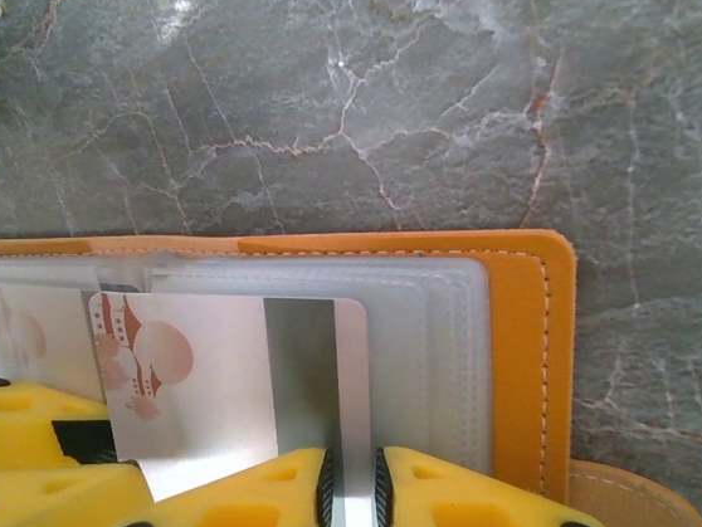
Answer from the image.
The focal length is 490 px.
The end effector points straight at the holder @ (x=518, y=351) after shifting 26 mm to the right and 28 mm up.
